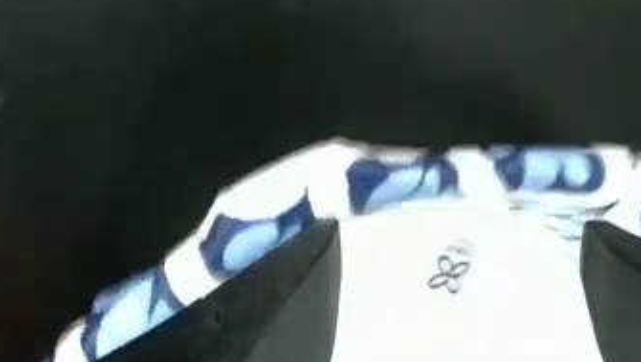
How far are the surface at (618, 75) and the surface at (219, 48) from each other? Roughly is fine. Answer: 118 millimetres
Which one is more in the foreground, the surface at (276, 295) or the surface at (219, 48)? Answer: the surface at (276, 295)
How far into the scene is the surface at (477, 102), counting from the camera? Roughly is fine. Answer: 172 millimetres
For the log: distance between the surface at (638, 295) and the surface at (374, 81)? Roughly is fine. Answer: 97 millimetres
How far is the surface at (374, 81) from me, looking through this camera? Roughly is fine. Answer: 163 millimetres
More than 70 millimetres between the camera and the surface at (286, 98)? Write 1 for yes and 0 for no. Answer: 1
